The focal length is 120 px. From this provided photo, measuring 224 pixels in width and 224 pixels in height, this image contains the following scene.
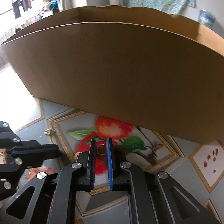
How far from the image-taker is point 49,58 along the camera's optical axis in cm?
8.4

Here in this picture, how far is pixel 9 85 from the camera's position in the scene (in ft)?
0.673

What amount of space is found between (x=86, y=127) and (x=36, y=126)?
2.98 inches

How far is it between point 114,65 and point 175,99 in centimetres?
5.3

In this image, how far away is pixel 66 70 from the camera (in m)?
0.094

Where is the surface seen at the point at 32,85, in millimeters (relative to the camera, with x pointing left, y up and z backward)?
(116, 41, -139)

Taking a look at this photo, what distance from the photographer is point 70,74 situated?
0.097 metres

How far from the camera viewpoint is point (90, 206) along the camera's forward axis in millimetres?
89

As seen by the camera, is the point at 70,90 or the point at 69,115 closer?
the point at 70,90

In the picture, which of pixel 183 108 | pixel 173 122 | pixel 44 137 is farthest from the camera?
pixel 44 137

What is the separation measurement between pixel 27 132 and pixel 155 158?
173mm

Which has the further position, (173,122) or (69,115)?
(69,115)

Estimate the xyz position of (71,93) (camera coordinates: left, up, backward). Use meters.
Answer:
(0.045, 0.020, -0.125)

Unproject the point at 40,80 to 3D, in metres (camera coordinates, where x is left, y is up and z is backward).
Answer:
(0.088, 0.039, -0.122)

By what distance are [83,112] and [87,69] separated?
0.078 metres

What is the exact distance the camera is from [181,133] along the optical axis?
117 millimetres

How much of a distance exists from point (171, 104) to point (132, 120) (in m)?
0.052

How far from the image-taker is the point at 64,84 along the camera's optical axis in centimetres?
11.3

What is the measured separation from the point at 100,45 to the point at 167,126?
0.336 feet

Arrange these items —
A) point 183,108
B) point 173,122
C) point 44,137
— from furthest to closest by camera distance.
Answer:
point 44,137 > point 173,122 > point 183,108

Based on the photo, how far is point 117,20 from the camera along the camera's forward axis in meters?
0.202

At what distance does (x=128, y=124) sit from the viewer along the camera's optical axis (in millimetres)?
141

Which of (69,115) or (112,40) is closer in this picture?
(112,40)
